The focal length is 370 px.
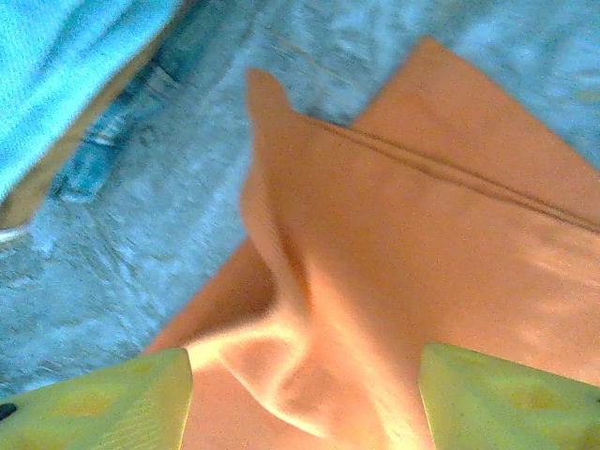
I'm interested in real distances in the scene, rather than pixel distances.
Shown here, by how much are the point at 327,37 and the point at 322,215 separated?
8.9 centimetres

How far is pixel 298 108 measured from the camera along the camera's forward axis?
0.192m

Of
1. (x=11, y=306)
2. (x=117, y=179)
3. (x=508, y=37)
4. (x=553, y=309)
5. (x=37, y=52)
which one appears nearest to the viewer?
(x=37, y=52)

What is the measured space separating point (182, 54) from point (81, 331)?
239mm

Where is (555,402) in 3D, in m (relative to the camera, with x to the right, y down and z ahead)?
(0.046, 0.032, 0.065)

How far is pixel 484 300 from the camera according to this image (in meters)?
0.199

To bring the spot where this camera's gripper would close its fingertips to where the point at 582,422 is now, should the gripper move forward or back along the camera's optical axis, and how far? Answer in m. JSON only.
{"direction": "back", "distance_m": 0.035}

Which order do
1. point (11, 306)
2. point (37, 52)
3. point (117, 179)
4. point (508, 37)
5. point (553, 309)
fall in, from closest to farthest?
point (37, 52)
point (508, 37)
point (553, 309)
point (117, 179)
point (11, 306)

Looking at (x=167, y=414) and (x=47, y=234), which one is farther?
(x=47, y=234)

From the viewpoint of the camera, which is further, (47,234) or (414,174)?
(47,234)

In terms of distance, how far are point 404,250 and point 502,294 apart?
0.186 ft

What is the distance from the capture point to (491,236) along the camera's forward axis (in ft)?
0.612

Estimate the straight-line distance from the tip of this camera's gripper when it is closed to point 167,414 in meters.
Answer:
0.034

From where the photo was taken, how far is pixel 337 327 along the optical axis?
0.681 feet

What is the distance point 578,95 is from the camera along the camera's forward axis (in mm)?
158

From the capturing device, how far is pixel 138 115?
0.650 feet

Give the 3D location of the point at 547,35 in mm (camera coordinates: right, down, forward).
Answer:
(104, -81, 154)

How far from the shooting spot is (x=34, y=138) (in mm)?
140

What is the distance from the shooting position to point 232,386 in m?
0.271

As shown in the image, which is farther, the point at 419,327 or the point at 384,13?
the point at 419,327

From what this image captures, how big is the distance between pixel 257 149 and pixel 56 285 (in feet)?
0.686

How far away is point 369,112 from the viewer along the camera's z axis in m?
0.183

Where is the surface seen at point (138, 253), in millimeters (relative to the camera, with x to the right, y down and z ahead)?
(-114, 20, 254)

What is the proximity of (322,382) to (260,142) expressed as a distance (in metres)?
0.151

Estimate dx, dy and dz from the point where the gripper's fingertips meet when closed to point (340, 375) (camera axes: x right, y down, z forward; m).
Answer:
(0.023, 0.057, 0.130)

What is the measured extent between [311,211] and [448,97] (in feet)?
0.288

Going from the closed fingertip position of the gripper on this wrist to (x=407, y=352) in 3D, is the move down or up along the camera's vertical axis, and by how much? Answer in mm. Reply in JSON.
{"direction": "down", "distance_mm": 35}
